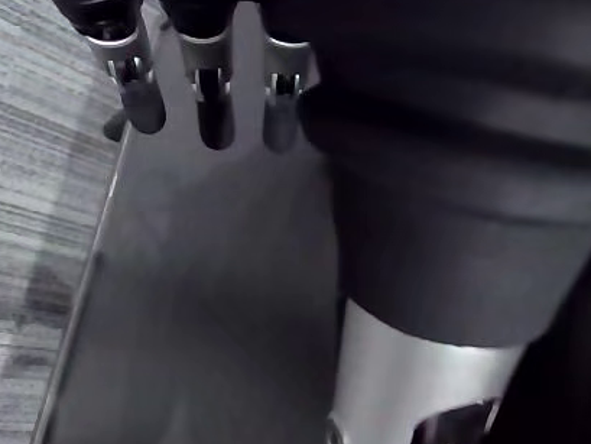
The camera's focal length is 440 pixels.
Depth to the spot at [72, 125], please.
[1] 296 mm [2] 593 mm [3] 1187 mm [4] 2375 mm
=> [2]
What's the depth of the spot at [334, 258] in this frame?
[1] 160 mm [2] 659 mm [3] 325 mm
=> [1]
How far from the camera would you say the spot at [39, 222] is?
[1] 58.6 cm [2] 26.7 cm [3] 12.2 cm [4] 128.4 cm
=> [1]
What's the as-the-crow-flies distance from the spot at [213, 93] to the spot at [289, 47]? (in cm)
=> 3.1 cm
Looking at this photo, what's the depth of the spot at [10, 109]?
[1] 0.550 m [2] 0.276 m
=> [1]
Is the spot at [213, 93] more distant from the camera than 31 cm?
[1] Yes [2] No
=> [2]
